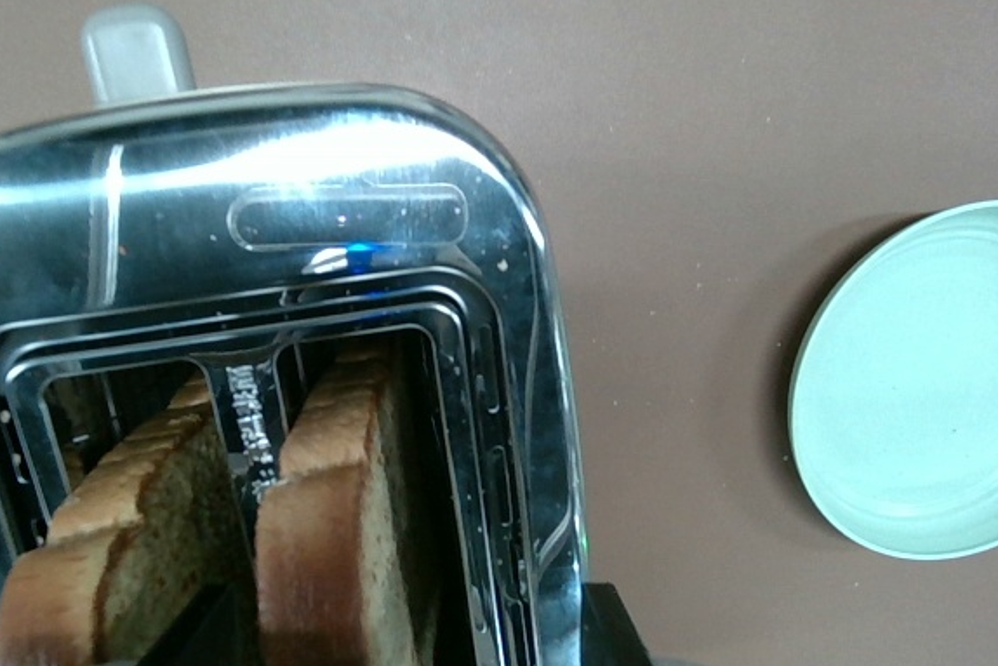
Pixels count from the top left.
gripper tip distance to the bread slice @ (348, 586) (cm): 4.4
